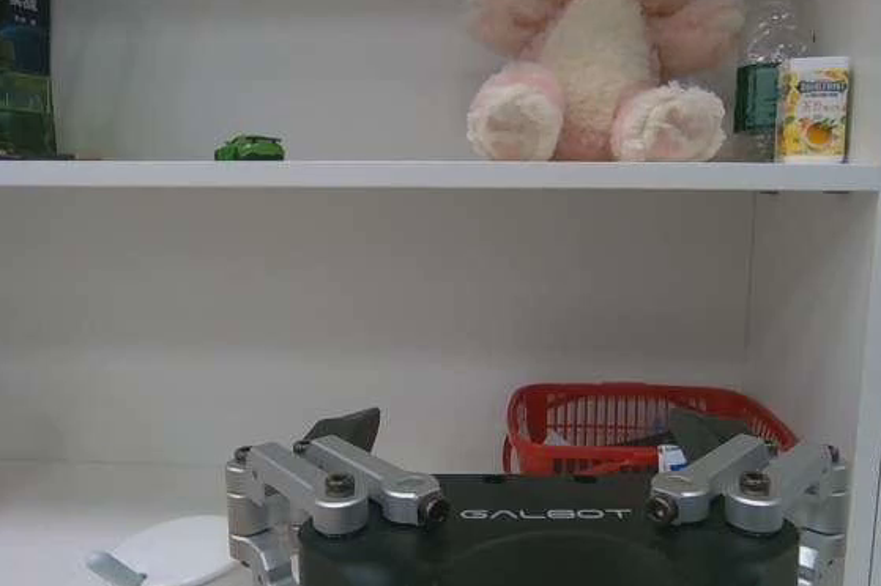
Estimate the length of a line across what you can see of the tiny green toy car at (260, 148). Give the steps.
Physical size ≈ 5.3 cm
Opposite edges: (221, 148), (282, 148)
Size in the image = 282 - 221 = 61 px
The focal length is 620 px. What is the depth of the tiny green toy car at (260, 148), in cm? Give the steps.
Depth = focal length * physical size / size in the image = 620 * 5.3 / 61 = 53.9 cm
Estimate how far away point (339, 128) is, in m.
0.674
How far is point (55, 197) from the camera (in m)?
0.707
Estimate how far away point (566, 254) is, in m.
0.678
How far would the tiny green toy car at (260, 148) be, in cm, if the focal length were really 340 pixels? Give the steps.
Depth = focal length * physical size / size in the image = 340 * 5.3 / 61 = 29.5 cm
